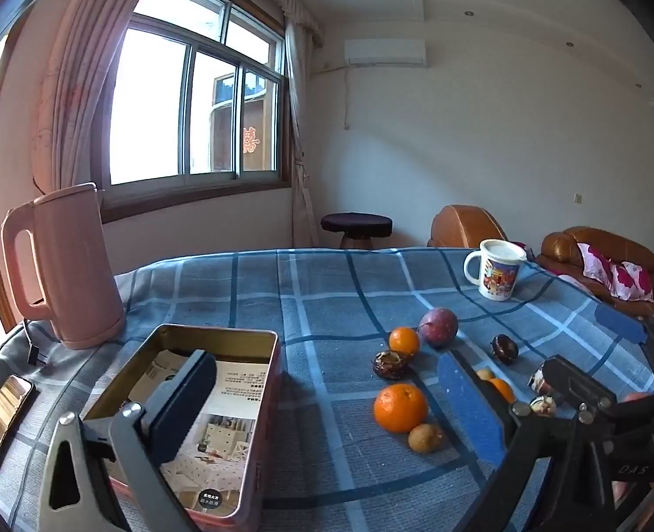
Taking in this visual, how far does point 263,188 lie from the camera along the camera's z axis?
2.00 metres

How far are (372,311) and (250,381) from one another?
0.718ft

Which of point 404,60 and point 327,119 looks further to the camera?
point 327,119

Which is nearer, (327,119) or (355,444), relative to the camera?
(355,444)

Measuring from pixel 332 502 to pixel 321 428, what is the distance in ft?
0.24

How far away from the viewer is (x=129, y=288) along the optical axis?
0.40m

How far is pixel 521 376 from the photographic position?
0.24 metres

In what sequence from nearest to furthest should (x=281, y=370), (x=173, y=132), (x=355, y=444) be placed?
(x=355, y=444) < (x=281, y=370) < (x=173, y=132)

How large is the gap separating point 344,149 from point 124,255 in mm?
2151

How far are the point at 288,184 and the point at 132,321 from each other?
86.24 inches

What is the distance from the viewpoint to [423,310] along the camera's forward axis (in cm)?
40.5

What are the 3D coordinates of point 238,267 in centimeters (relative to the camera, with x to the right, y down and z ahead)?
(-15.3, 0.2, 44.8)

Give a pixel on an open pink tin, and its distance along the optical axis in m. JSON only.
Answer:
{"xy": [264, 457], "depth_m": 0.154}

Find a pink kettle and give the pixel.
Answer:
(67, 269)

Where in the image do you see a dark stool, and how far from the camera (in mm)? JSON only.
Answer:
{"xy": [354, 226], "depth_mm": 2101}

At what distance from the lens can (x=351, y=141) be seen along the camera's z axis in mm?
2415

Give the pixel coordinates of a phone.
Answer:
[5,415]

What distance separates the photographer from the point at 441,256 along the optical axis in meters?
0.52

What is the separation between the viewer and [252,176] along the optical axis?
6.408 ft

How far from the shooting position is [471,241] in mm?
1235

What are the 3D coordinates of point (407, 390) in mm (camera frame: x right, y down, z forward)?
(70, 106, 205)
